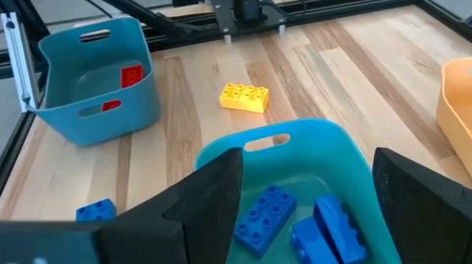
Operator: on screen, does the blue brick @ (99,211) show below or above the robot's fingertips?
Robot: below
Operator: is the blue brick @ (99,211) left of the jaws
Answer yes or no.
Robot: yes
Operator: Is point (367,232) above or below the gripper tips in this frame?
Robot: below
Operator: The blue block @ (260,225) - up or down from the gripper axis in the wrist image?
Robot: down
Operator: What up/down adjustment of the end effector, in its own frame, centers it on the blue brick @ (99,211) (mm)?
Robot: down 146 millimeters
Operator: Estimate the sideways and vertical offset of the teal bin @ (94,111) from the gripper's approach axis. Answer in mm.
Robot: left 235 millimeters, down 71 millimeters
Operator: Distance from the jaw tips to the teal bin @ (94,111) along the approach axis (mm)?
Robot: 243 millimeters
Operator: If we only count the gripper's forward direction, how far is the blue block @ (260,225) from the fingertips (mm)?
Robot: 133 millimeters
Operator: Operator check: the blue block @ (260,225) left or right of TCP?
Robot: left
